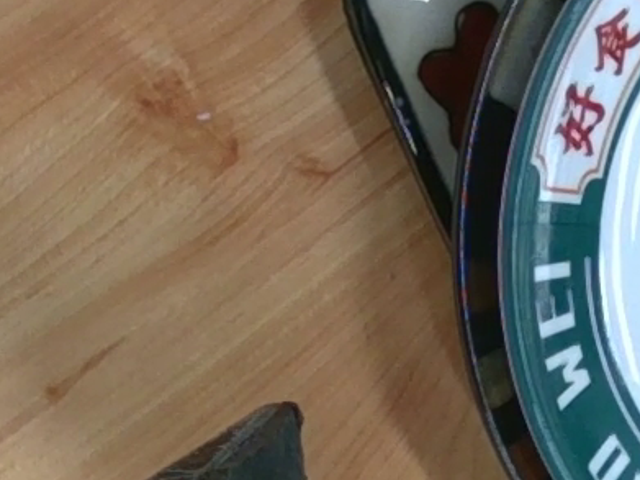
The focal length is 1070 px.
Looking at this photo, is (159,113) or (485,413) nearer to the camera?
(485,413)

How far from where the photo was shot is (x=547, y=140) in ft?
0.703

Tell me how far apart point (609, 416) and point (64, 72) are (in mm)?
140

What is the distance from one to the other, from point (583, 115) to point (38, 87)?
0.117 meters

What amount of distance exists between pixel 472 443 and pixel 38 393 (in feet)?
0.331

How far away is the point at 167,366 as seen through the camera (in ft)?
0.839

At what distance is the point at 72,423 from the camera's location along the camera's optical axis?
0.837ft

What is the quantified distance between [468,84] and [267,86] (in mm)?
46

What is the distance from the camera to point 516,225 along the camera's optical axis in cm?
21.3

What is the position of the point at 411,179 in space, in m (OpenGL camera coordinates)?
(0.023, 0.014, -0.256)

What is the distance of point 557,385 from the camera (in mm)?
221

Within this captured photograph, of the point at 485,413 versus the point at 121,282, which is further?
the point at 121,282

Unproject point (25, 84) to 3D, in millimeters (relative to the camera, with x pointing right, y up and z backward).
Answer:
(-61, 33, -248)

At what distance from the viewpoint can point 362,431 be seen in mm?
261

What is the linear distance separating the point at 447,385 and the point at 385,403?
0.052 ft

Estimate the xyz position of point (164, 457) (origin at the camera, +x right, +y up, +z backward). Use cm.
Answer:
(-3.5, -5.1, -25.8)

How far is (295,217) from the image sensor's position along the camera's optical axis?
25.5 cm

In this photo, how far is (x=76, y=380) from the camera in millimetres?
254

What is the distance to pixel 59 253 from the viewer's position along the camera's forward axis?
25.2 centimetres

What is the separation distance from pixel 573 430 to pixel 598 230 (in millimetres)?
44
